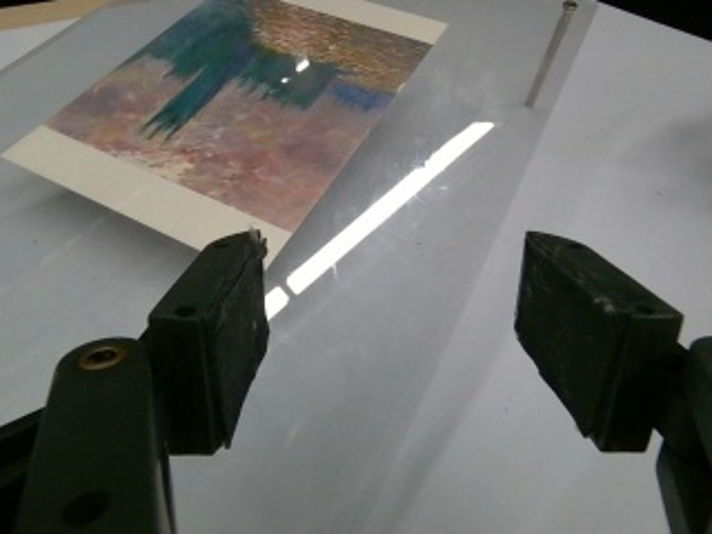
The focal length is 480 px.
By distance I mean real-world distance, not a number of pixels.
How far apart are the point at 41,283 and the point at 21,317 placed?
1.6 centimetres

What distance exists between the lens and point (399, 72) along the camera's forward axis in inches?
9.16

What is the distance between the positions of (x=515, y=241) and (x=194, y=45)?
0.614ft

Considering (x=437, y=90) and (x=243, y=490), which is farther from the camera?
(x=437, y=90)

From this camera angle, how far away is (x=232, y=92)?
22.4 centimetres

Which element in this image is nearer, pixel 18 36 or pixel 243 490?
pixel 243 490

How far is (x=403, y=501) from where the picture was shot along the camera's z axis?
0.476 feet

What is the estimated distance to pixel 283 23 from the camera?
0.254 meters

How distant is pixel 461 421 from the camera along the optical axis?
0.538 ft

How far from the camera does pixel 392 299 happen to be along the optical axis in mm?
199

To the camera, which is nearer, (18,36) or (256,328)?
(256,328)

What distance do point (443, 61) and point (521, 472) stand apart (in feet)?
0.999

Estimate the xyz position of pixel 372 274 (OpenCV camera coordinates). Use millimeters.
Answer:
(7, 3, 207)

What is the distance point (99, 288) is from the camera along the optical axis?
19.1cm

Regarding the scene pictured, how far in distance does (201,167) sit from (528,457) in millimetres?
162

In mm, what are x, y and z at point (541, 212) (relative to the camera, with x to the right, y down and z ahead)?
(96, -28, 246)

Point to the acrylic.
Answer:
[392, 290]

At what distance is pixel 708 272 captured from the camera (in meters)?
0.225
